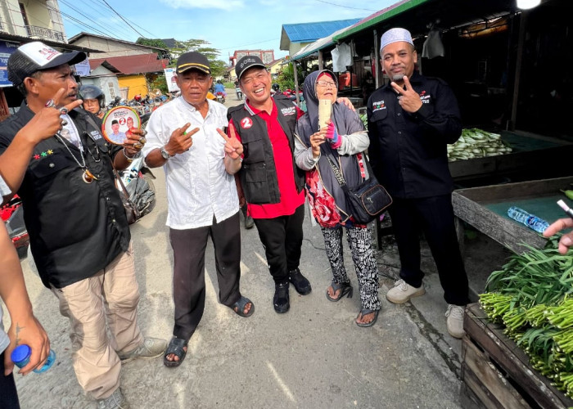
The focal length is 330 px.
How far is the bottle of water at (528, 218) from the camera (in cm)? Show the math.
Edges: (507, 209), (546, 228)
True span ≈ 27.2 cm
Apparent span = √((546 − 507)² + (228 − 209)²) = 43 px
Depth = focal length × true span ÷ apparent span = 330 × 27.2 ÷ 43 = 208.7 cm
